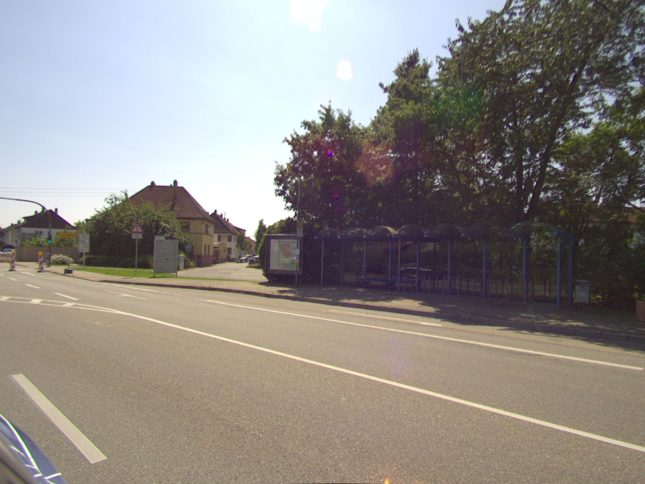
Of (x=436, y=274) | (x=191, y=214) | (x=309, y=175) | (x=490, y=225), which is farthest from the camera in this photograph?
(x=191, y=214)

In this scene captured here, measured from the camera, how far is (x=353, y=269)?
2090 cm

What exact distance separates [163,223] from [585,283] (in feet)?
157

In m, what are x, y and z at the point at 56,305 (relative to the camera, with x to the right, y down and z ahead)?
(-7.47, 1.75, 11.66)

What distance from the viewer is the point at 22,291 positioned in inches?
655

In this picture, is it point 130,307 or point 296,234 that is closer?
point 130,307

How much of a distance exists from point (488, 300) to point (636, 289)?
4.66 metres

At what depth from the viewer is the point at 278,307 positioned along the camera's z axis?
13213 mm

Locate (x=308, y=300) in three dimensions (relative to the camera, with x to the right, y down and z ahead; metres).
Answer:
(-0.48, 2.13, 15.08)

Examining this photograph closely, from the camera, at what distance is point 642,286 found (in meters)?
13.2

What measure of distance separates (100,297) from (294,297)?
6943 mm

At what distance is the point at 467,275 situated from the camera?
1651 centimetres

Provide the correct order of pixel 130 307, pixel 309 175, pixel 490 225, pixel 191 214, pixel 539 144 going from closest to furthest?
pixel 130 307, pixel 539 144, pixel 490 225, pixel 309 175, pixel 191 214

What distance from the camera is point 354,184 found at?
20.5m

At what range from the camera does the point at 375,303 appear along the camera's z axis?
1346 centimetres

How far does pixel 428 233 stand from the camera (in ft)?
60.0

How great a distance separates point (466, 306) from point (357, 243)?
10.2 metres

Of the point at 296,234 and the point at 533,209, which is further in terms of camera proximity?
the point at 296,234

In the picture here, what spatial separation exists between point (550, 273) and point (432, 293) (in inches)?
174

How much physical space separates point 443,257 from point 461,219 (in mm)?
2152

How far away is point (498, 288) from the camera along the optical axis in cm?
1529

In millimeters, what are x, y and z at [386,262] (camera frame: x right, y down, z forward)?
(3295, 1006, 20417)
